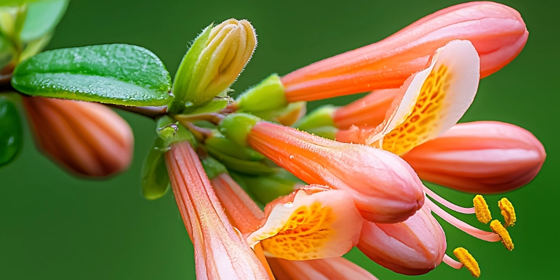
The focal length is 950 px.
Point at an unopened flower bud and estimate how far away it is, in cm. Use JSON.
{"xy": [480, 158], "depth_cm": 14.5}
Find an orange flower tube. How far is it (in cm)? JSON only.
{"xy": [336, 166], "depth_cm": 12.7}
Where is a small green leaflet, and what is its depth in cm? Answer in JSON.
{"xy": [96, 75], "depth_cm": 13.3}
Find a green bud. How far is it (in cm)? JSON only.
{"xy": [212, 63], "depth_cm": 13.7}
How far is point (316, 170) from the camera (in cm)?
13.0
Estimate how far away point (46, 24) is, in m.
0.161
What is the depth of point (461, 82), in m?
0.133
